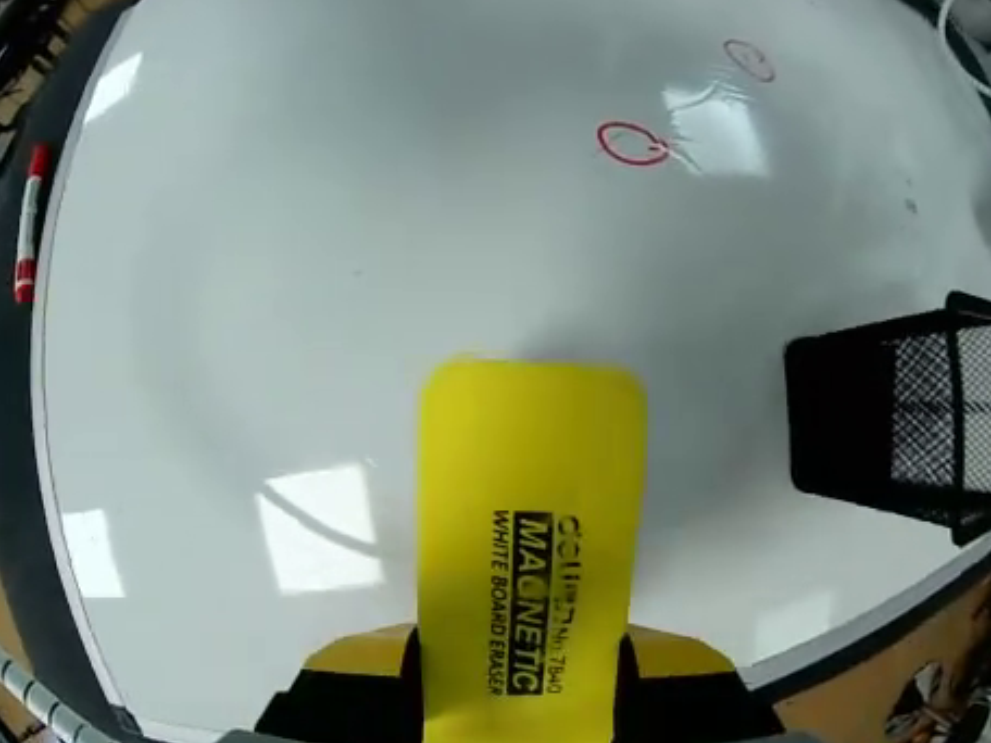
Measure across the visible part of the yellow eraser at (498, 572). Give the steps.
Physical size ≈ 4.7 cm
Opposite edges: (418, 570), (631, 576)
Size in the image = √((631 − 418)² + (576 − 570)²) = 213 px
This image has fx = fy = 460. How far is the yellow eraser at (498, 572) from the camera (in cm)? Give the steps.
Distance = focal length × physical size ÷ size in the image = 460 × 4.7 ÷ 213 = 10.2 cm
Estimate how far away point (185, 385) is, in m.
0.17
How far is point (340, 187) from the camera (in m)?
0.17
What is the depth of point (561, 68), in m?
0.17
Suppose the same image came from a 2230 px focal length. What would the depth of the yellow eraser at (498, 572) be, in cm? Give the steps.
Distance = focal length × physical size ÷ size in the image = 2230 × 4.7 ÷ 213 = 49.2 cm
